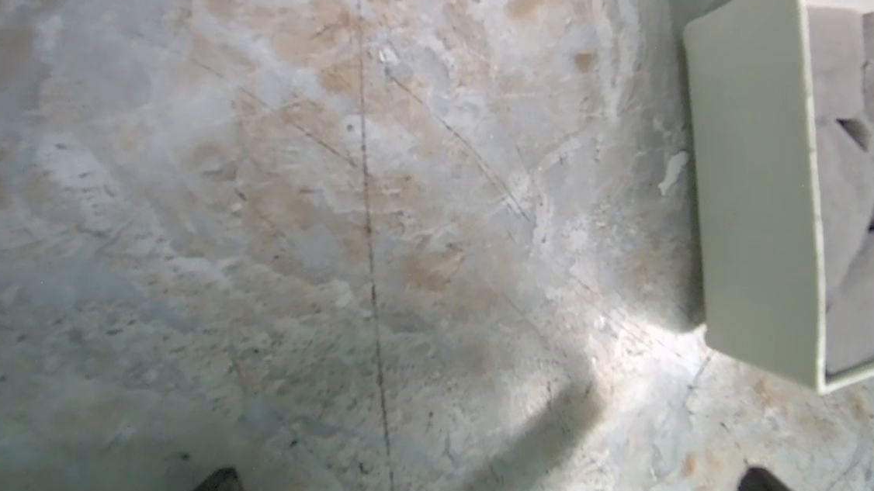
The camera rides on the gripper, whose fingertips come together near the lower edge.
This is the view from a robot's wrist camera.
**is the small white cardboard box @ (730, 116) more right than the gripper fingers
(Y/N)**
Y

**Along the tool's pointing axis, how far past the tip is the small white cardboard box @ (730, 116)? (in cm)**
about 4.2 cm

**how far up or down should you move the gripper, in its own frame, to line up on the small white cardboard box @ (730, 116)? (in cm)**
up: 5.1 cm

